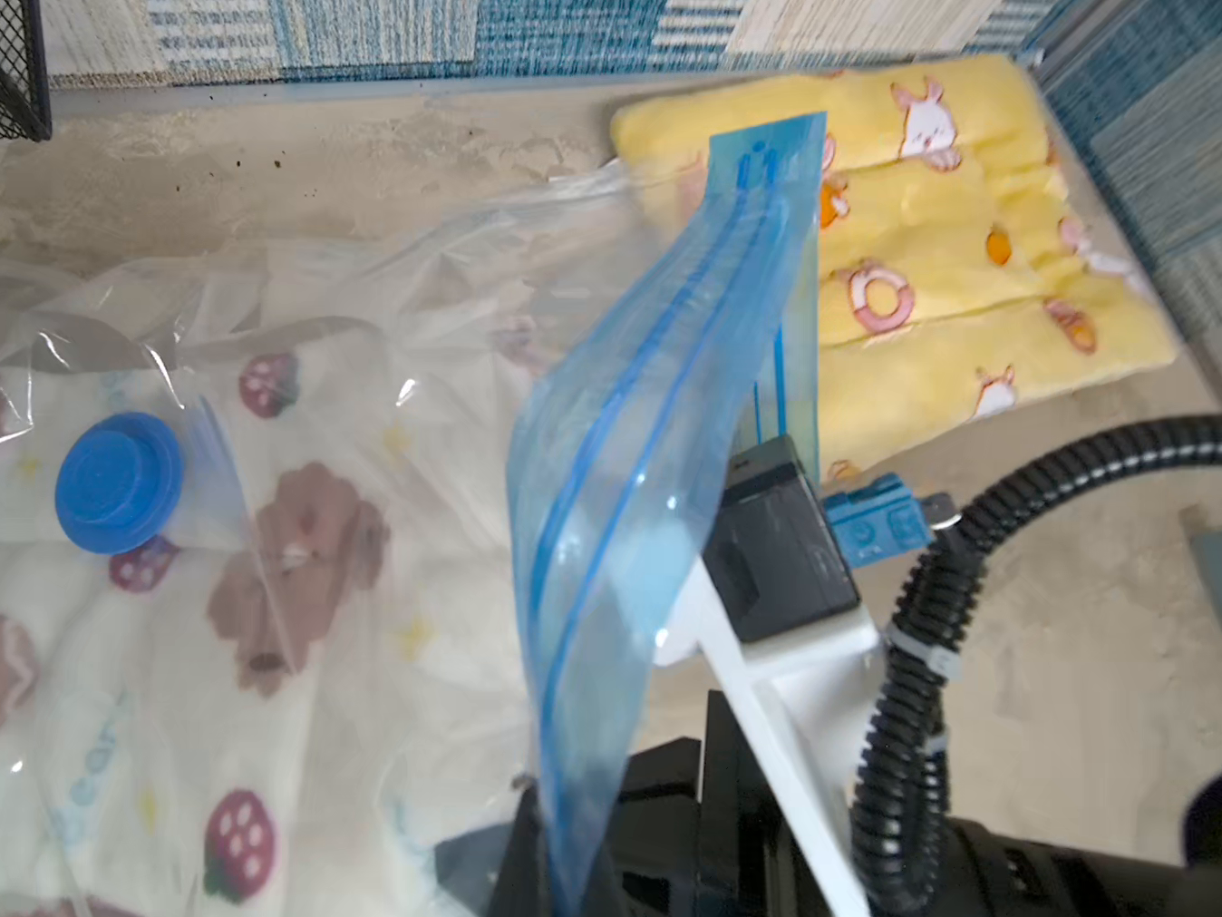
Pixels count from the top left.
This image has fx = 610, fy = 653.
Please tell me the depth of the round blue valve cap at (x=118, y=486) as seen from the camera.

Roughly 22.7 cm.

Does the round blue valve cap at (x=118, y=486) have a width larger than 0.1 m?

No.

